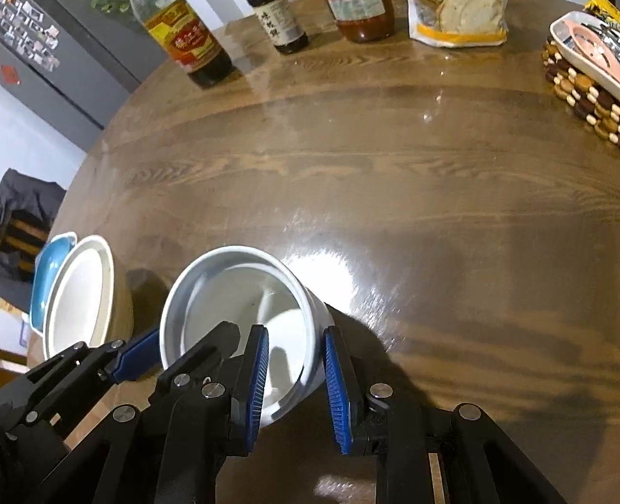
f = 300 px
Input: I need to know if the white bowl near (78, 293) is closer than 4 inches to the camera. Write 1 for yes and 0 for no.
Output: 0
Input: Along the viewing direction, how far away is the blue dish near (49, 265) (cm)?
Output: 32 centimetres.
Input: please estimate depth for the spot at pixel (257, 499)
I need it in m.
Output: 0.14 metres.
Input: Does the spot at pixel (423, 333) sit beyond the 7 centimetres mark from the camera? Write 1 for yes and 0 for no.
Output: 1
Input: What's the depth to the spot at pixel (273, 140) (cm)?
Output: 26 centimetres.
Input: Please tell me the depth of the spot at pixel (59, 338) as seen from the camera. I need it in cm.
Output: 20 centimetres.
